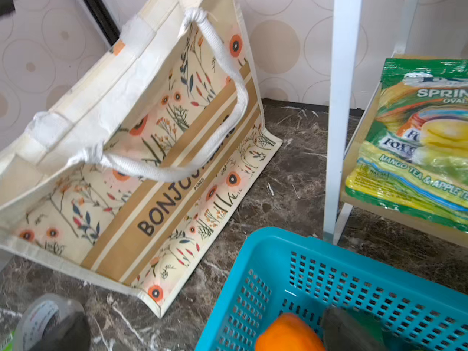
> With the gripper fixed, is moving the grocery bag @ [111, 195] to the right what it would take to align them?
[A] No
[B] Yes
B
> Looking at this image, is the gripper to the left of the white handle?
[A] Yes
[B] No
B
> Would the fingertips undershoot the level of the grocery bag @ [111, 195] were the gripper moved 10 in forward along its axis?
[A] Yes
[B] No
B
> With a forward move of 3.6 in, do the fingertips end up beyond where they'd be level with the white handle?
[A] Yes
[B] No
B
